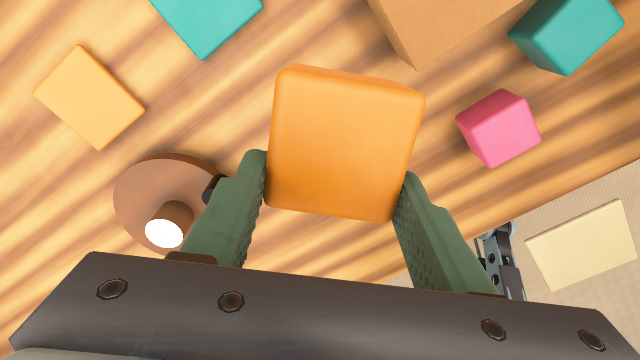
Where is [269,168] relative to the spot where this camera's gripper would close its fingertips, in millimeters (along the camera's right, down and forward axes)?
(-26, -4, -21)

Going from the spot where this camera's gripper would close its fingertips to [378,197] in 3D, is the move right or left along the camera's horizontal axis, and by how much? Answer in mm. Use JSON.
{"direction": "right", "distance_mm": 20}

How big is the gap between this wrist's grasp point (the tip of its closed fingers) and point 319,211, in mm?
21

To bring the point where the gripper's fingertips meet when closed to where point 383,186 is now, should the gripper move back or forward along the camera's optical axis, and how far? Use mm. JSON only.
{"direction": "back", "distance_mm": 19}

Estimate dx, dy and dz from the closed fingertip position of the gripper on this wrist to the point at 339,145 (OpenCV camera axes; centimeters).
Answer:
(0.3, -1.3, -2.6)

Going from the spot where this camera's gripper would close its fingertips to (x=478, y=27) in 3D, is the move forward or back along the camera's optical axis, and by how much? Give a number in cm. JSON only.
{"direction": "forward", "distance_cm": 11.2}

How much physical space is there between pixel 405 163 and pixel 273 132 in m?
0.056

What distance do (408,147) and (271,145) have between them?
56 mm

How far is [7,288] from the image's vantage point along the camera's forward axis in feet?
1.694

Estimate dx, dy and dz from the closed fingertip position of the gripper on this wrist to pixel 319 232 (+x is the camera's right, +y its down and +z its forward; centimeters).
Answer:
(-0.6, 7.7, 30.6)

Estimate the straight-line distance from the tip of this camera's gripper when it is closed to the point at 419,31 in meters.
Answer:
0.187

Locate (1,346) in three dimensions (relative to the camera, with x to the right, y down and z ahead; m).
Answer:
(-0.600, 0.314, 0.593)

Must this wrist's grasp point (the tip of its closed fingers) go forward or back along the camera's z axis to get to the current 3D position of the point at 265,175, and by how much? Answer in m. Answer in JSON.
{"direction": "back", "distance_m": 0.018}

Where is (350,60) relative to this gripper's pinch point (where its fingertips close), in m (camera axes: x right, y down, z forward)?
(0.028, -0.129, 0.190)

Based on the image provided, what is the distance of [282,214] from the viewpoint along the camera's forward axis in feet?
1.453

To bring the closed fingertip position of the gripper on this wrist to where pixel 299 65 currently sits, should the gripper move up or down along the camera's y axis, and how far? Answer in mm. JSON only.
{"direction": "up", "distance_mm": 51}

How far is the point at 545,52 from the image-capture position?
0.961ft

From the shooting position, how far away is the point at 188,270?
6.2cm

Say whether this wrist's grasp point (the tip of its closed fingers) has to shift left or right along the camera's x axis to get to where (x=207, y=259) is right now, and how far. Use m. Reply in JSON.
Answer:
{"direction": "left", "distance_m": 0.033}

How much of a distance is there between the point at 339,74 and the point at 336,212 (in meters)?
0.059
